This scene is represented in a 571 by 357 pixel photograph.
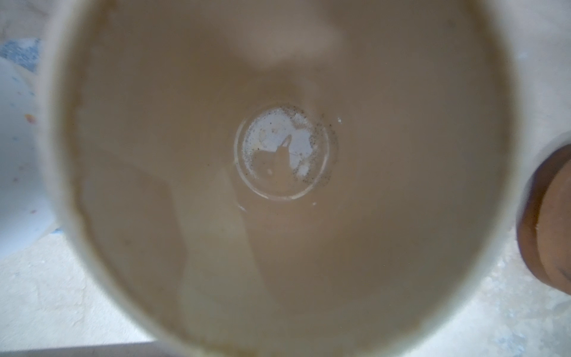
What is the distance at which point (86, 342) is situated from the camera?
0.431 feet

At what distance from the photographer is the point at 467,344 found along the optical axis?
15.5cm

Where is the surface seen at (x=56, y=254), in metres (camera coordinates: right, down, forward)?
(-0.137, 0.049, 0.126)

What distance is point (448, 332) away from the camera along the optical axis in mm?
153

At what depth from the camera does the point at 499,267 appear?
0.153 meters

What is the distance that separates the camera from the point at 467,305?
0.501 feet

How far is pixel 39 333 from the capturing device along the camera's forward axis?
129 millimetres

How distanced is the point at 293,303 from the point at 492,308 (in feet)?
0.667

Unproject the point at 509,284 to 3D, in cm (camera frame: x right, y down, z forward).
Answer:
(18.2, 8.1, 15.4)

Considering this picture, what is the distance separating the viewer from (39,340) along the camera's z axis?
0.129m

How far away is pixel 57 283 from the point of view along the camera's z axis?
127mm

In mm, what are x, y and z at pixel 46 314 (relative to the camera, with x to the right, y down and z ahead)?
(-146, 86, 128)

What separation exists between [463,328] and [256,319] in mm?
200

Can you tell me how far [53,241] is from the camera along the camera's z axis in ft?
0.409
